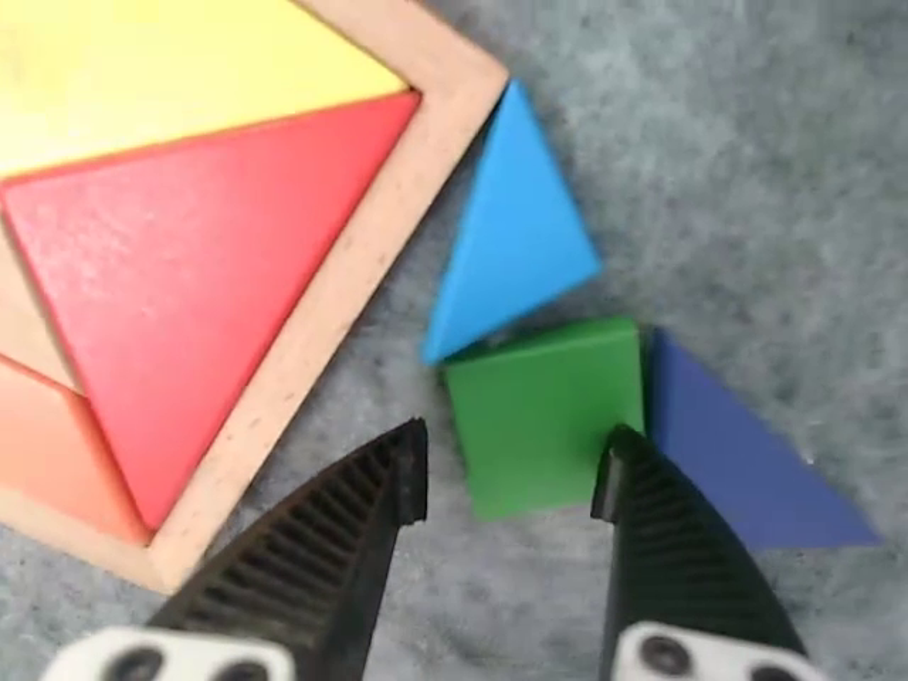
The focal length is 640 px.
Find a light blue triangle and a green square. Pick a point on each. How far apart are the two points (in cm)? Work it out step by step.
Light blue triangle: pixel (510, 234), depth: about 10.5 cm
Green square: pixel (544, 412), depth: about 12.1 cm
Offset across the image: about 3.2 cm
Depth offset = 12.1 - 10.5 = 1.6 cm
Straight-line distance = sqrt(offset across the image^2 + depth offset^2) = sqrt(3.2^2 + 1.6^2) = 3.6 cm
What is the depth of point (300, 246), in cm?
10.6
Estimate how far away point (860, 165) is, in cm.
11.2
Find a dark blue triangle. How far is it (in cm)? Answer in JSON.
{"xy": [731, 456], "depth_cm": 12.7}
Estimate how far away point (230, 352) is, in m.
0.113
